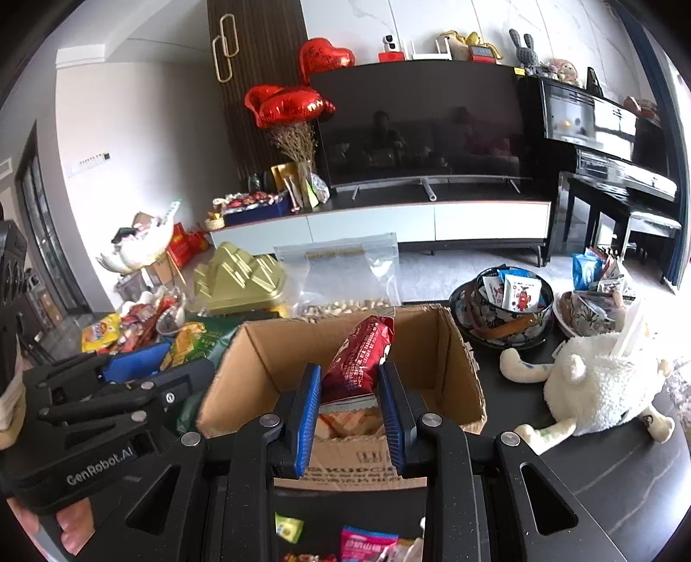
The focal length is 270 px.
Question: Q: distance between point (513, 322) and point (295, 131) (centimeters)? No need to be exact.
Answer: 138 centimeters.

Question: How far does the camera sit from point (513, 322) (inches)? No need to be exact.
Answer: 13 inches.

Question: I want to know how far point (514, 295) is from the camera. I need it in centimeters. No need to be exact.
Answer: 35 centimeters.

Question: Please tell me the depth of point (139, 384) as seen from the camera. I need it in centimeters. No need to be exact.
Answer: 9 centimeters.

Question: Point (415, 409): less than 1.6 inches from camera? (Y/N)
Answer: N.

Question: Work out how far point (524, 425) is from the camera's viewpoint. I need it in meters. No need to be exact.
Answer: 0.23 meters.

